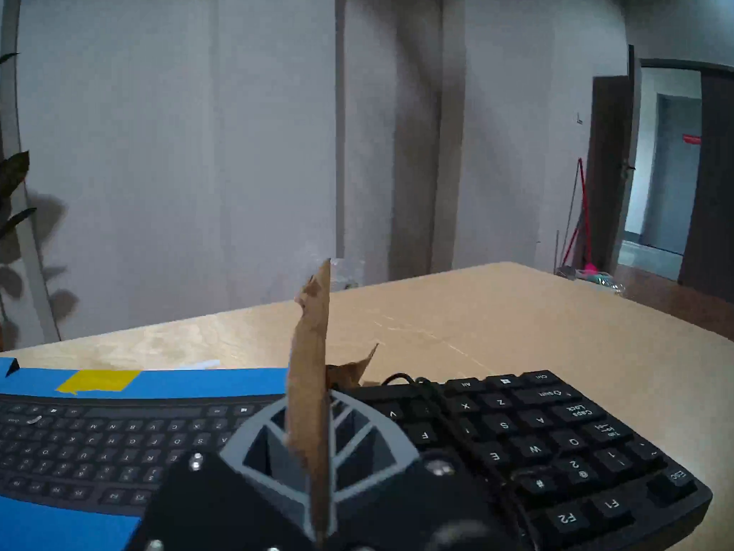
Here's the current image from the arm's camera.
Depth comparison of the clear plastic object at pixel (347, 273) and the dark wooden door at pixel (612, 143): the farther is the dark wooden door.
